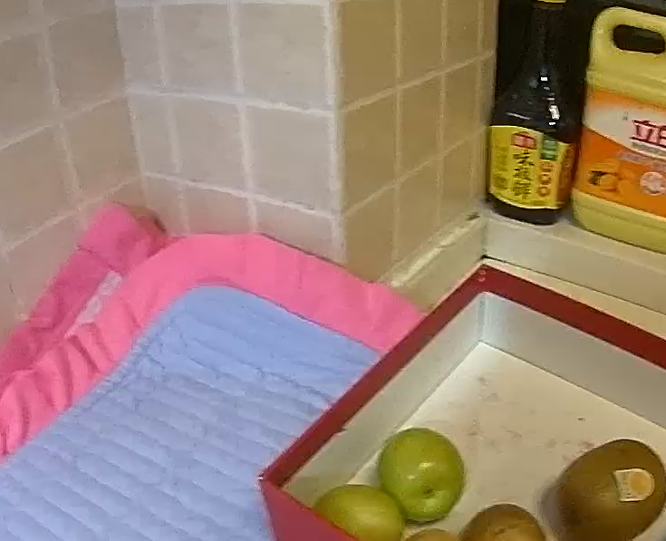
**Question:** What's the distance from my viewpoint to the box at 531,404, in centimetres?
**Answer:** It's 42.7 centimetres away.

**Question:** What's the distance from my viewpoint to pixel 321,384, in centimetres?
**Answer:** It's 45.3 centimetres away.

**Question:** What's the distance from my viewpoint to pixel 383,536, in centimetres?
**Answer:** It's 31.4 centimetres away.

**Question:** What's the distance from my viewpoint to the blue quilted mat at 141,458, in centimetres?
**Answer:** It's 40.8 centimetres away.

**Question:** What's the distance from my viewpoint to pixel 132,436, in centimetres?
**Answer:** It's 42.5 centimetres away.

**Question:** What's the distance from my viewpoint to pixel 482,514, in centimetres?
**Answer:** It's 32.6 centimetres away.

